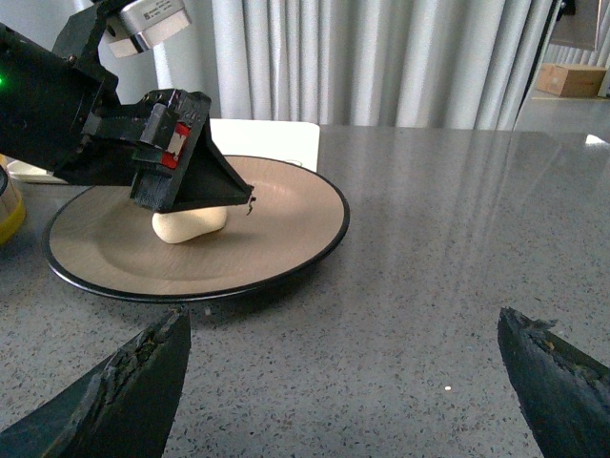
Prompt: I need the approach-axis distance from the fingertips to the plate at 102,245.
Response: 0.158 metres

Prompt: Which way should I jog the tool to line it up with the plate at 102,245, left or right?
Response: left

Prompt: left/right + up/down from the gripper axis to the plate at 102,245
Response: left by 0.157 metres and down by 0.076 metres

